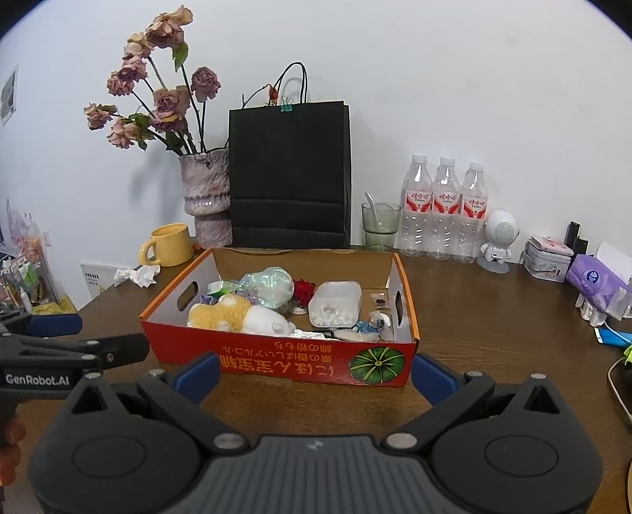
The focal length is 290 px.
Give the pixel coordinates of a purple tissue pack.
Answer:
[593,285]

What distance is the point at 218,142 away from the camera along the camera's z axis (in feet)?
2.19

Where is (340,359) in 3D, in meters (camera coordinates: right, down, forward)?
(0.025, 0.079, 0.300)

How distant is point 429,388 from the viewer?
112 mm

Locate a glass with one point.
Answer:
(381,225)

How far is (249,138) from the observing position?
0.54m

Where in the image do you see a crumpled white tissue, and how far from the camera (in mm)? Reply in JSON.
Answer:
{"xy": [138, 275], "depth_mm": 551}

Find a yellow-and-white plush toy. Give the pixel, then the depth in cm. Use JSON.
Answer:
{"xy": [237, 312], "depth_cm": 36.3}

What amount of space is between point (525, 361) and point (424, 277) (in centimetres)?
26.6

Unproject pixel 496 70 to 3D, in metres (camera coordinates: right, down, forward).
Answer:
(0.390, -0.467, 0.420)

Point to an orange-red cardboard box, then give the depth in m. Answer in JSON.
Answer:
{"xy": [277, 360], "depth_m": 0.313}

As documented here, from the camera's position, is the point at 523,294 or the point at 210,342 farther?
the point at 523,294

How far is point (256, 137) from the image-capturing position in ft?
1.77

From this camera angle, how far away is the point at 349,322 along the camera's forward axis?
374 millimetres

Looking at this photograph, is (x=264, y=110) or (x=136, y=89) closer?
(x=264, y=110)

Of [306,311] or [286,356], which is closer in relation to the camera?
[286,356]

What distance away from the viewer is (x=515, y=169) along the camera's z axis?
52.0cm

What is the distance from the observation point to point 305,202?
57.5 centimetres

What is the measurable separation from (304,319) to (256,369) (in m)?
0.13

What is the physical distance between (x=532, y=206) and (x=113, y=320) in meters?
0.92

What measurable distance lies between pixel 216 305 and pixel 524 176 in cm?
68.2

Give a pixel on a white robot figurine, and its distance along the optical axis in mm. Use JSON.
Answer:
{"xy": [498, 241], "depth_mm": 552}

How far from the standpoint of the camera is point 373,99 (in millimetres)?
539
